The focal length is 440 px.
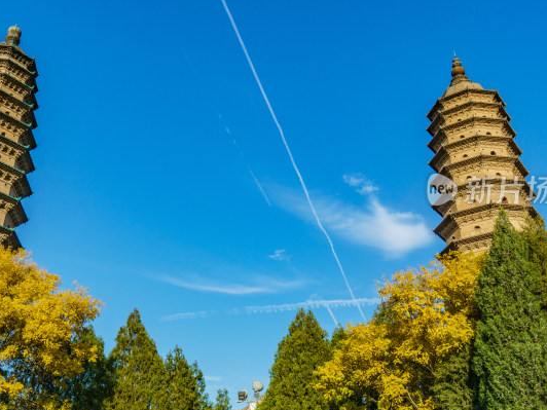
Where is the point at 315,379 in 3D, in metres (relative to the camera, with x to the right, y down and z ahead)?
(1.88, 8.09, 21.09)

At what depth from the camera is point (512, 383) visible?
13.2 metres

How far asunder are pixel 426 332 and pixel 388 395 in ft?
8.44

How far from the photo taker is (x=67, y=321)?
48.8ft

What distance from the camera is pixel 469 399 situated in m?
14.9

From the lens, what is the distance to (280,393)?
21336 millimetres

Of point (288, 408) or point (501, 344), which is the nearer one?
point (501, 344)

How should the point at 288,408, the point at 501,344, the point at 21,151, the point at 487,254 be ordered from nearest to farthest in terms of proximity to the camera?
the point at 501,344
the point at 487,254
the point at 288,408
the point at 21,151

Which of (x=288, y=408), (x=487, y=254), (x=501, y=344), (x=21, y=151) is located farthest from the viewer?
(x=21, y=151)

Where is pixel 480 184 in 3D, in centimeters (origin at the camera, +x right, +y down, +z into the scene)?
(1316, -136, 2929)

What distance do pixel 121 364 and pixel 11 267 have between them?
23.3 feet

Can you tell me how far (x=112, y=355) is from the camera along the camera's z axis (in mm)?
20262

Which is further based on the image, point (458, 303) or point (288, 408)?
point (288, 408)

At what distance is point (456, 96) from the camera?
33.5m

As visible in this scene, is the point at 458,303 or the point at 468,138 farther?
the point at 468,138

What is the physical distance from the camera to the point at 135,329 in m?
20.9

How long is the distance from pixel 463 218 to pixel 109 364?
873 inches

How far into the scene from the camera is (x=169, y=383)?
64.0ft

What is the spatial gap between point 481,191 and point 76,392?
25532 mm

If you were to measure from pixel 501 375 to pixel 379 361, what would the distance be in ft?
14.5

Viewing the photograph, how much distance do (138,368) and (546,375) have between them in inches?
606

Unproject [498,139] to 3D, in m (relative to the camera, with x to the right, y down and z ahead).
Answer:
(15.18, -4.52, 31.12)

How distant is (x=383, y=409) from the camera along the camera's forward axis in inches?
631
